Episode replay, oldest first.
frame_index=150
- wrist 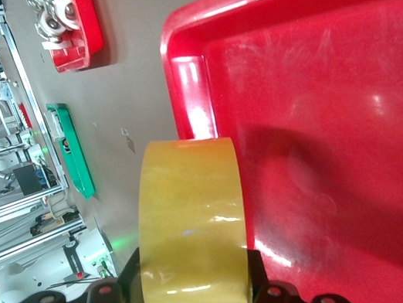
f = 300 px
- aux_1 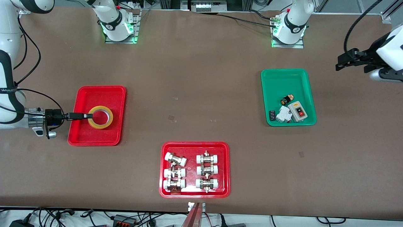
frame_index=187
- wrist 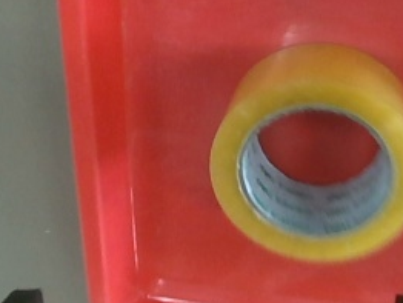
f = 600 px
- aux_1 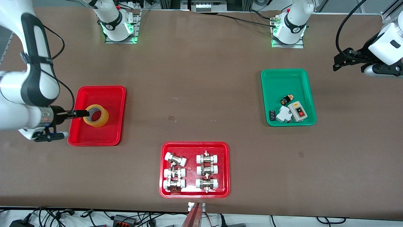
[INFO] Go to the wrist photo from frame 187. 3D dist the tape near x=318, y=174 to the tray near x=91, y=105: 14.1 cm
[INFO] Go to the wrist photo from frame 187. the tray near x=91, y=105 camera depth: 33.9 cm
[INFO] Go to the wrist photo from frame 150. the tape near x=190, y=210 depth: 13.8 cm
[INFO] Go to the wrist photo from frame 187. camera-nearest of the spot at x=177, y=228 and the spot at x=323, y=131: The spot at x=323, y=131
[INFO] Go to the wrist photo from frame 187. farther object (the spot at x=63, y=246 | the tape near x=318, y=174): The spot at x=63, y=246
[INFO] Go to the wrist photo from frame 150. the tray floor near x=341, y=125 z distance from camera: 16.2 cm
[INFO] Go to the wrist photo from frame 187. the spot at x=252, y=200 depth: 32.9 cm
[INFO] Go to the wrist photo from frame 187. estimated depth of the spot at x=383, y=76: 30.4 cm
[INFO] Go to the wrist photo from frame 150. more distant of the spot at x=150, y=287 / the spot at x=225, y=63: The spot at x=225, y=63
